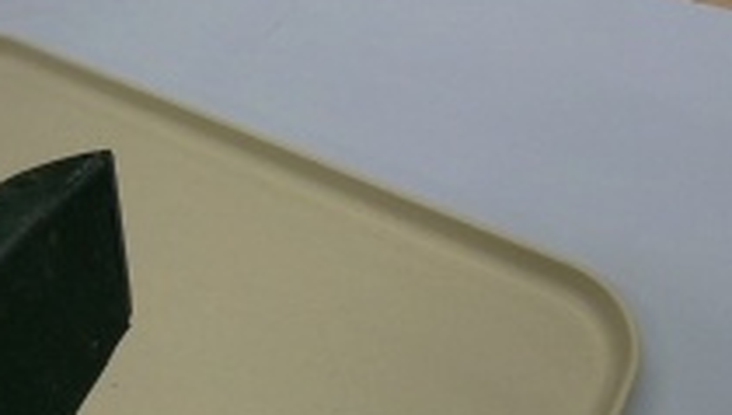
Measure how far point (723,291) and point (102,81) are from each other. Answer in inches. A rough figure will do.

roughly 11 inches

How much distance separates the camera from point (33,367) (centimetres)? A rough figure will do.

roughly 8 centimetres

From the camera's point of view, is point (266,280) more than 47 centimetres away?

no

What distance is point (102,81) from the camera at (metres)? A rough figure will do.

roughly 0.37 metres

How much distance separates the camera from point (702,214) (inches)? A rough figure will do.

roughly 11 inches

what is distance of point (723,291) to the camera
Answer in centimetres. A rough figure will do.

roughly 26 centimetres

